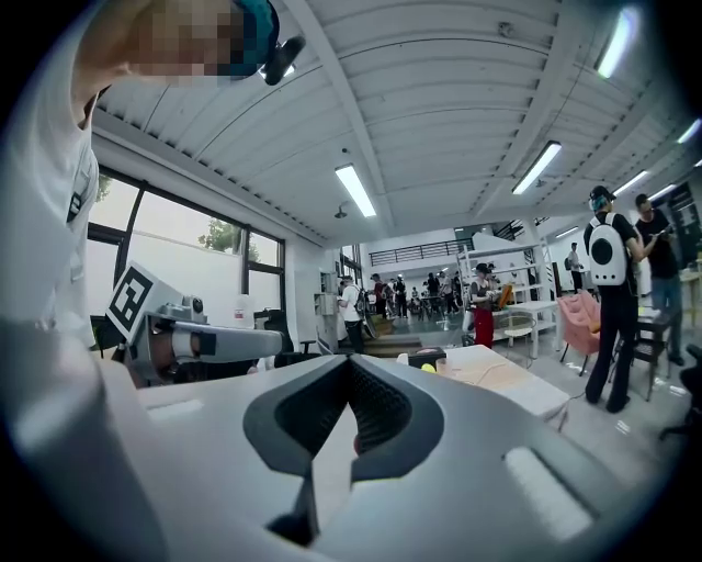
the camera and the surface at x=336, y=232 more than 10 m apart? Reply YES or NO.
NO.
Between the surface at x=253, y=149 and the surface at x=404, y=339, what's the distance?
4.19 m.
Which has the lower depth value, the surface at x=217, y=319 or the surface at x=316, y=244?
The surface at x=217, y=319.
which one is more distant the surface at x=436, y=268 or the surface at x=404, y=339
The surface at x=436, y=268.
Is the surface at x=253, y=149 more remote from the camera than the surface at x=431, y=270? Reply YES or NO.
NO.
